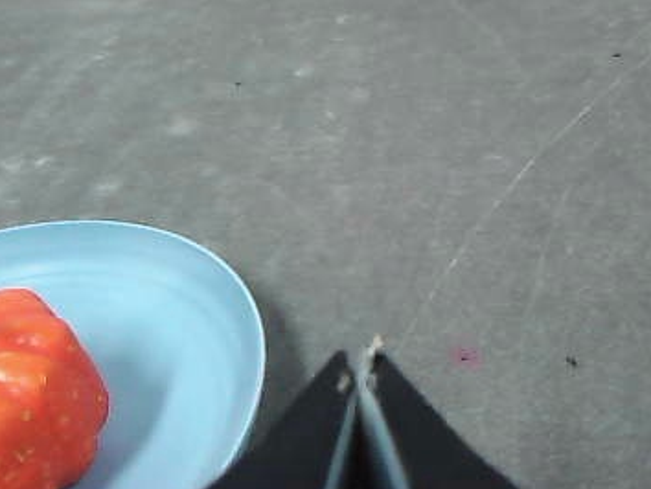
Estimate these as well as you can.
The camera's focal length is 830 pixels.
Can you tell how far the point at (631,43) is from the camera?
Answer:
Depth: 473 mm.
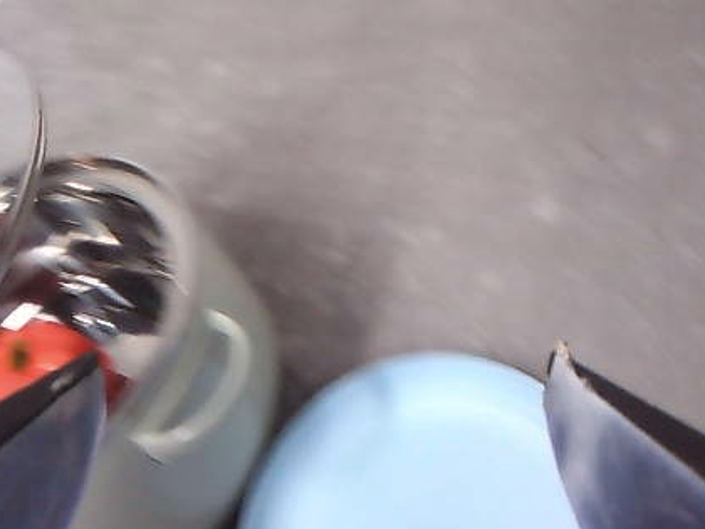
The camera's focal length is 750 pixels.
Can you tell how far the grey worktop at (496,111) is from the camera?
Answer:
Depth: 564 mm.
